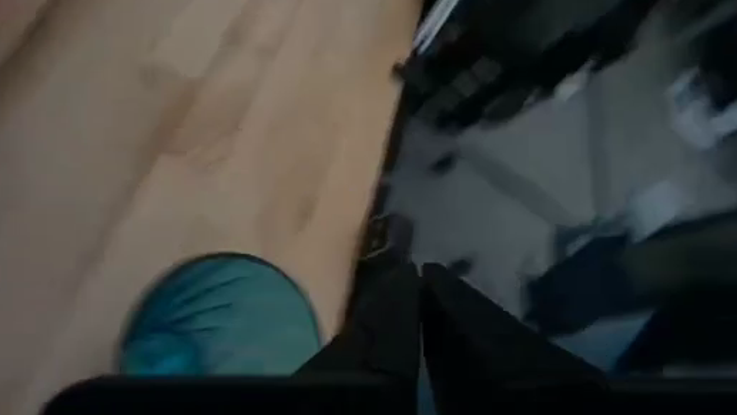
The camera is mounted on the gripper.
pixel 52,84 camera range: 34.2 centimeters
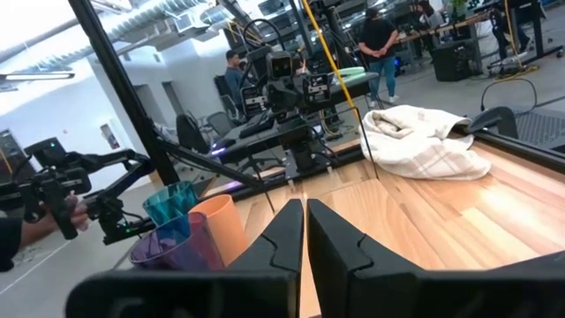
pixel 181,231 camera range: 34.7 centimeters
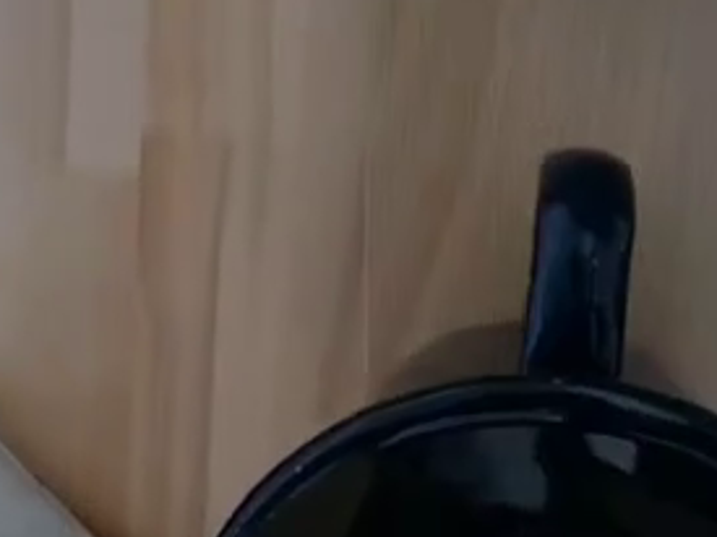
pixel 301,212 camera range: 23.2 centimeters
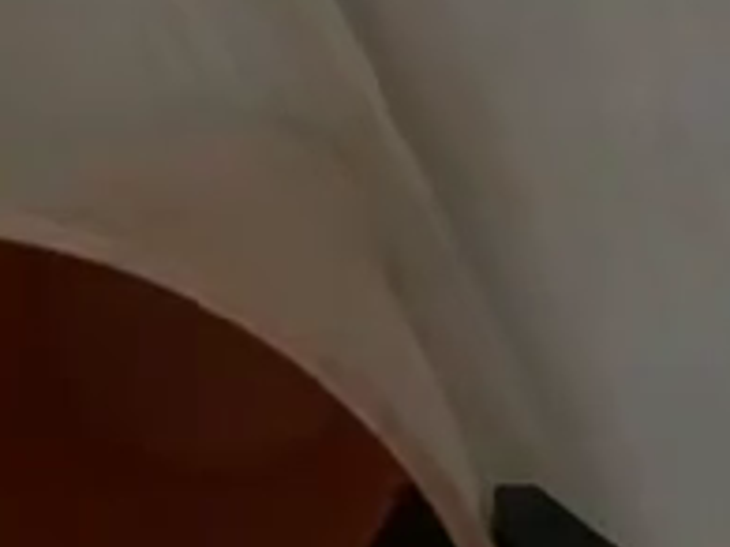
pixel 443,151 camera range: 25.0 centimeters
